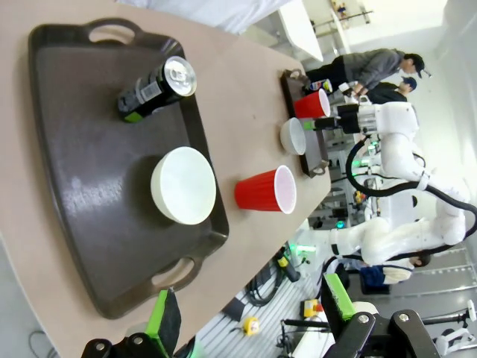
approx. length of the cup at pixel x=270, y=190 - 132 millimetres.
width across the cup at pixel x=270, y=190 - 75 millimetres.
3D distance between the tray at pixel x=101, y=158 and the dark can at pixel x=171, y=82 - 137 millimetres.
